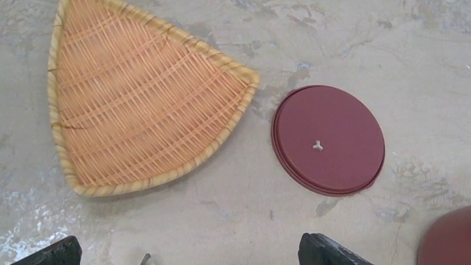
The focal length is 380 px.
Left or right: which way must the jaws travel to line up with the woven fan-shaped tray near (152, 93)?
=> Left
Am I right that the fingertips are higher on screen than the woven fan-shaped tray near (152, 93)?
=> No
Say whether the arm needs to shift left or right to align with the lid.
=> Right
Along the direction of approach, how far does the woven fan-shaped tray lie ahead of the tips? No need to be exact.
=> Around 275 millimetres
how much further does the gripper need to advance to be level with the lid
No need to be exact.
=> Around 257 millimetres
